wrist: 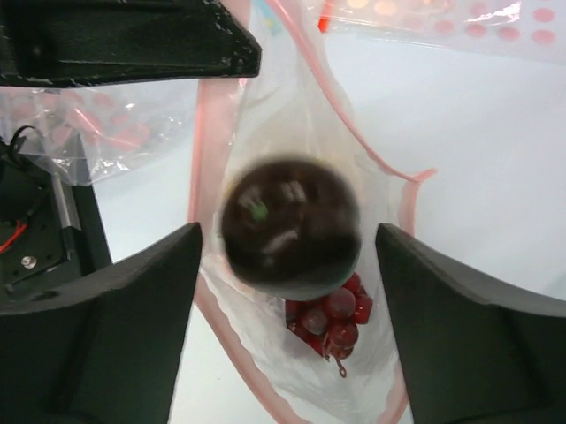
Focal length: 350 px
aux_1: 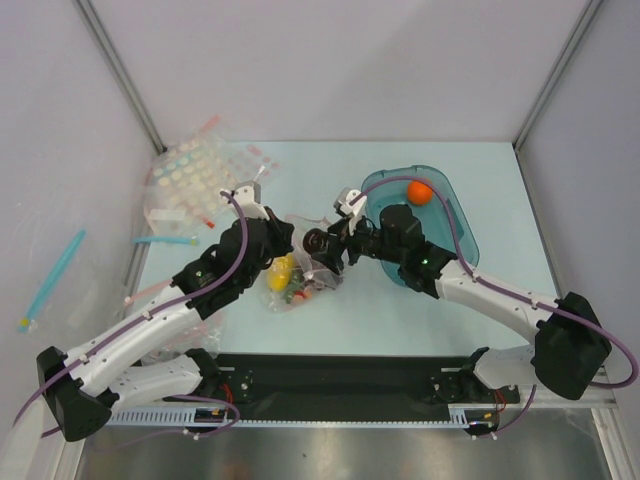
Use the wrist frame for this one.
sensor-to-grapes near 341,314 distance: 0.251 m
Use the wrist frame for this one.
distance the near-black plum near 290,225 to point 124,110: 0.378 m
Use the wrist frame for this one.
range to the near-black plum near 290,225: 0.156 m
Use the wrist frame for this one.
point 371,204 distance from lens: 0.390 m
